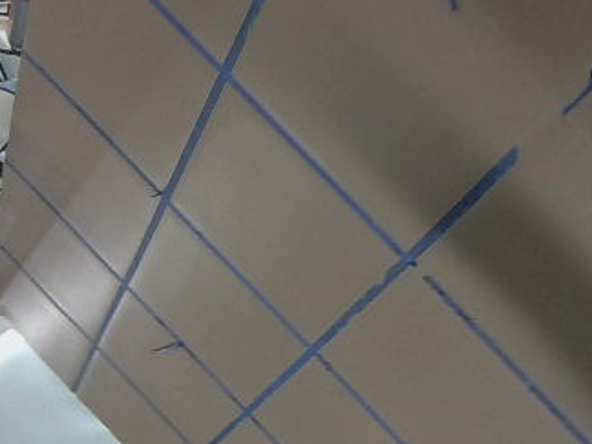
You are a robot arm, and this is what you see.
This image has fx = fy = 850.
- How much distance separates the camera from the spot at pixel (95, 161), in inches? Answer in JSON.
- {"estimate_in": 41.5}
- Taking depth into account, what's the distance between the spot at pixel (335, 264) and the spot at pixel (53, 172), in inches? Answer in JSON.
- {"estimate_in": 18.7}
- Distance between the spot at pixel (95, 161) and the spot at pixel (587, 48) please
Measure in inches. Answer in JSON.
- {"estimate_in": 26.7}
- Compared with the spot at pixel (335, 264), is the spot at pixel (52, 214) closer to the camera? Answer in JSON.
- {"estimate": false}
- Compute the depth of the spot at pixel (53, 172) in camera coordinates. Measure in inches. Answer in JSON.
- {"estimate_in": 45.1}
